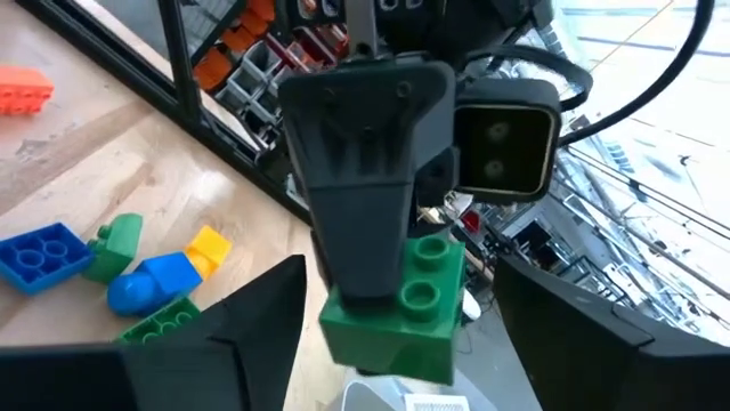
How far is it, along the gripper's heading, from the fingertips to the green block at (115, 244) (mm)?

130

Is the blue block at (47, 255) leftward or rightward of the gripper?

left

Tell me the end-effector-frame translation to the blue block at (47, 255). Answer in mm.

206 left / 50 down / 102 forward

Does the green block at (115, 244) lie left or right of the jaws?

left

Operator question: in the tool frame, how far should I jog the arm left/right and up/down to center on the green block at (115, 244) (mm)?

183 left / 56 down

